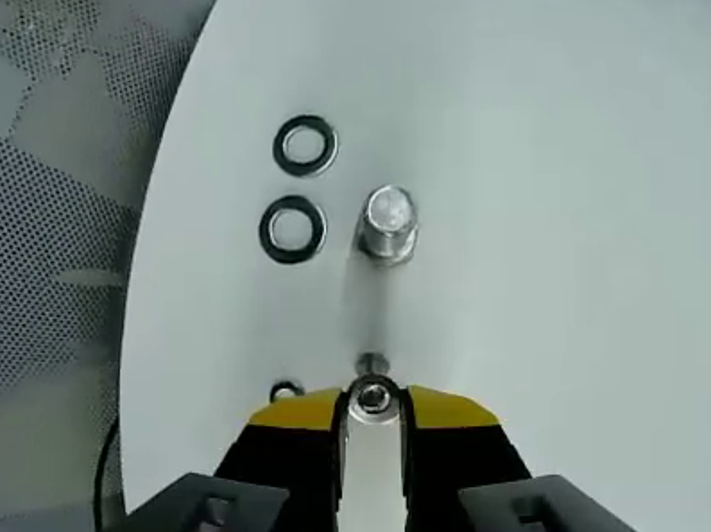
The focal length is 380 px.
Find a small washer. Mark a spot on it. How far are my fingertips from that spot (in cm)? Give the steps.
Where the fingertips would meet: at (388, 379), depth: about 12.8 cm
Small washer: at (305, 122), depth: about 20.4 cm
Forward = object depth - fingertip depth = 20.4 - 12.8 = 7.6 cm
Right of the fingertips: about -4.0 cm
Down from the fingertips: about -11.3 cm
Total distance = sqrt(forward^2 + right^2 + down^2) = sqrt(7.6^2 + (-4.0)^2 + (-11.3)^2) = 14.2 cm
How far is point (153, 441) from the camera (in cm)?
17.4
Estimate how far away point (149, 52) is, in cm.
20.9
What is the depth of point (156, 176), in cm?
20.5
